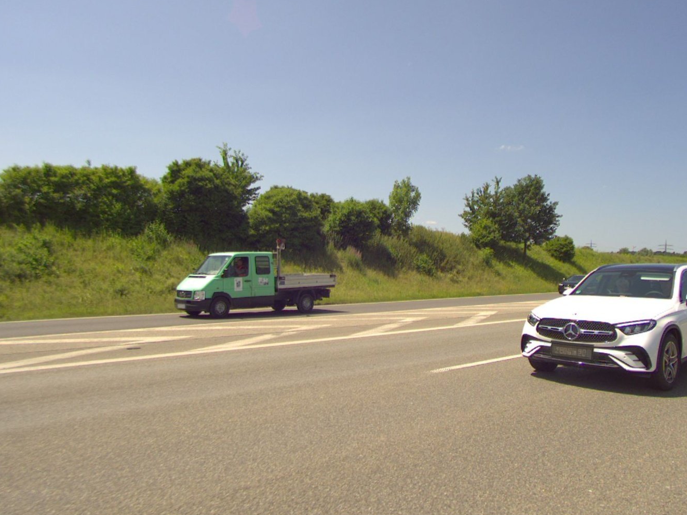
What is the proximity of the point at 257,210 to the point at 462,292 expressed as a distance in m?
13.8

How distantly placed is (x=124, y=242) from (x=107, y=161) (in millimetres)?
5034

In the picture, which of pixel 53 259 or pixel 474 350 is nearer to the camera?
pixel 474 350

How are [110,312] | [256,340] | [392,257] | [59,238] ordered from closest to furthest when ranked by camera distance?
1. [256,340]
2. [110,312]
3. [59,238]
4. [392,257]

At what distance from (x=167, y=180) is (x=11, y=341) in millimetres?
20009

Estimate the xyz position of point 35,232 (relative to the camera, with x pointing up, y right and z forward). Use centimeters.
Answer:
(100, -1311, 2214)

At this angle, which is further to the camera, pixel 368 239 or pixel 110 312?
pixel 368 239

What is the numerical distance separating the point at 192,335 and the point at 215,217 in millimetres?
18736

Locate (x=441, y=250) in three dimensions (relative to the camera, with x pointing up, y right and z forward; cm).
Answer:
(54, 774, 4062)

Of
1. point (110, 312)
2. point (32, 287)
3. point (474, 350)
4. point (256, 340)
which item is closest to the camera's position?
point (474, 350)

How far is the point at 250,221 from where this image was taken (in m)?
30.5

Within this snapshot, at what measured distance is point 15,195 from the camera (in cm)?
2378

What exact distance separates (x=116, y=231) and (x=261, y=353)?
19437 millimetres

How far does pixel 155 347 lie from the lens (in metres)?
9.65

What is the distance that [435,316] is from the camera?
663 inches

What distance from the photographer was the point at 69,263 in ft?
72.3

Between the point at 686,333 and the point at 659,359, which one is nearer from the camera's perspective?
the point at 659,359

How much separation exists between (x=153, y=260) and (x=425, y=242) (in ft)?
76.6

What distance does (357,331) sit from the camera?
1253cm

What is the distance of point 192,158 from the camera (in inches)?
1159

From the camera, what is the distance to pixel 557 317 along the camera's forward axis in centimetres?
727

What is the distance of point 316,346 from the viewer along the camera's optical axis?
33.2 feet

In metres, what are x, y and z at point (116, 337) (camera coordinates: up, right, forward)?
(-1.66, -4.91, 11.19)
